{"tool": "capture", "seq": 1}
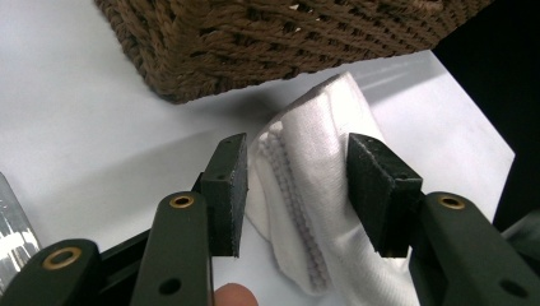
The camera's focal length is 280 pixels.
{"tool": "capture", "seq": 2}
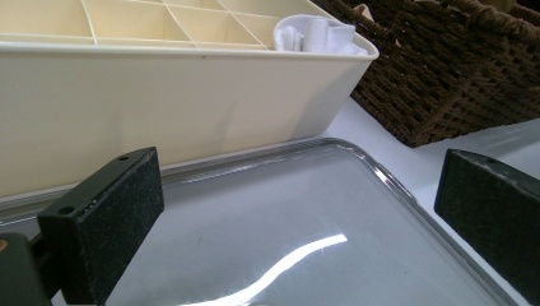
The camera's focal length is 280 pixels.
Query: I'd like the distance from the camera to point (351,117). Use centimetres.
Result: 27.8
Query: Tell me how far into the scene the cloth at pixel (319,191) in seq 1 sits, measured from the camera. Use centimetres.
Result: 9.2
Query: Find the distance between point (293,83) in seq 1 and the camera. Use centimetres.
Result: 18.0
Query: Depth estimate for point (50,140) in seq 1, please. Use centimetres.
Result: 9.5
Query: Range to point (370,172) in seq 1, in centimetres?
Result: 8.1
